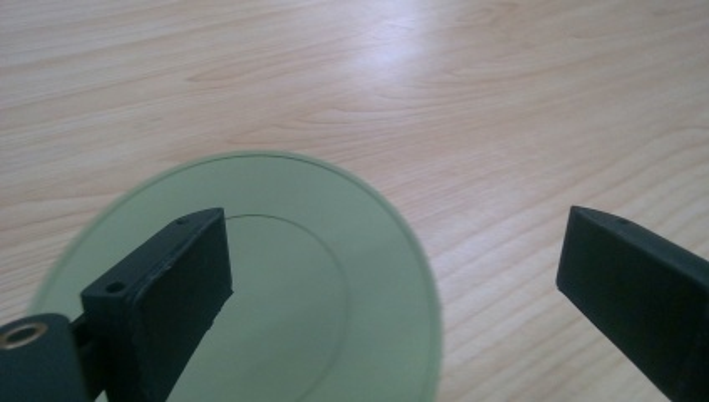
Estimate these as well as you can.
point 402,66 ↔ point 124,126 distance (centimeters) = 16.9
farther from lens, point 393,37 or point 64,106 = point 393,37
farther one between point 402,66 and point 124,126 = point 402,66
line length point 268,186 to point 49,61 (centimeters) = 16.4
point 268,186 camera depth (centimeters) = 17.9
